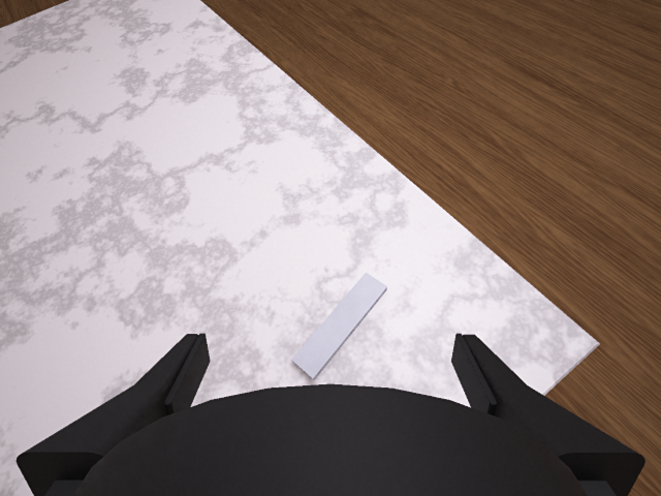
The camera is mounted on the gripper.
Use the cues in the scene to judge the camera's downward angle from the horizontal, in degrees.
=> 59
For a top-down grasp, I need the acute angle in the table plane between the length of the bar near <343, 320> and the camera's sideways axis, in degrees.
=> 50
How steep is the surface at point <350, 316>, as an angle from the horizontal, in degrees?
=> 0
